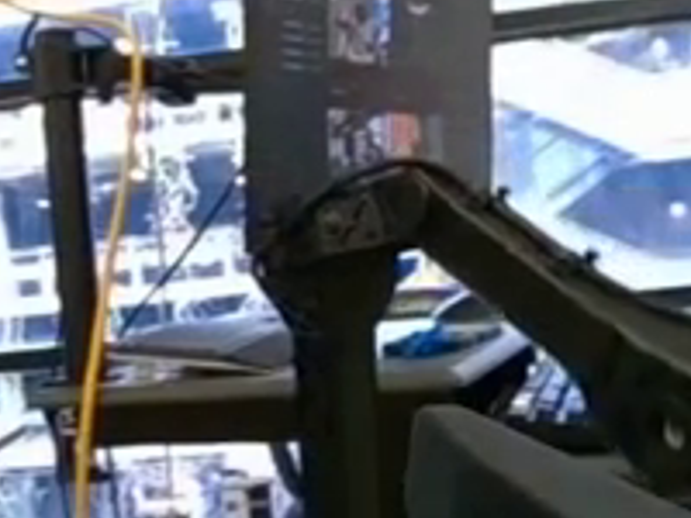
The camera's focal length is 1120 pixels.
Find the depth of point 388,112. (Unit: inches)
Roughly 48.5 inches from the viewpoint.
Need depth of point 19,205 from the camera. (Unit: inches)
Close to 117.6 inches.
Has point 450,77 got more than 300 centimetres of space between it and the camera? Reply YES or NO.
NO
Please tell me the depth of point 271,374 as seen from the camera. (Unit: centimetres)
Maybe 128.5 centimetres.
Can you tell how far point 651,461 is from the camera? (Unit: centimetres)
The depth is 56.0 centimetres.
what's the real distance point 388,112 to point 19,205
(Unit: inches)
Roughly 78.3 inches.
